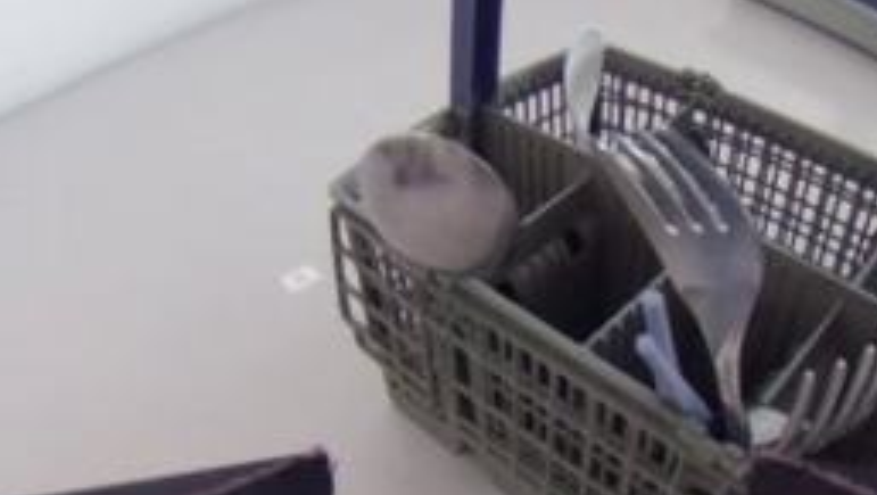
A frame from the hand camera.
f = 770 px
the spoon seen at column 441, row 203 physical width (millimeters) = 50
the spoon seen at column 441, row 203 camera depth (millimeters) = 233
